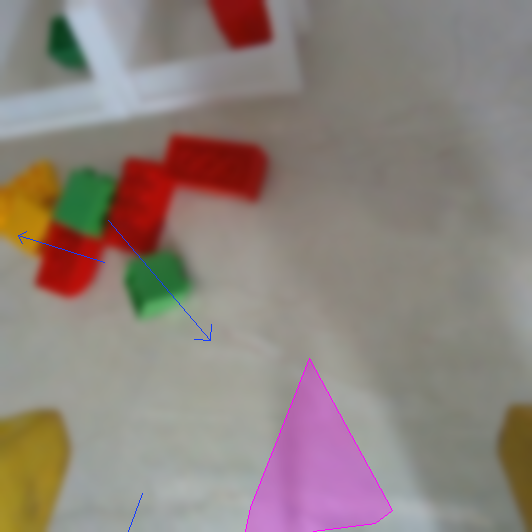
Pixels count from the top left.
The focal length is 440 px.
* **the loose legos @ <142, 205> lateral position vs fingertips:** left by 91 millimeters
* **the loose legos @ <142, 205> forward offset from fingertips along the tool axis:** 209 millimeters
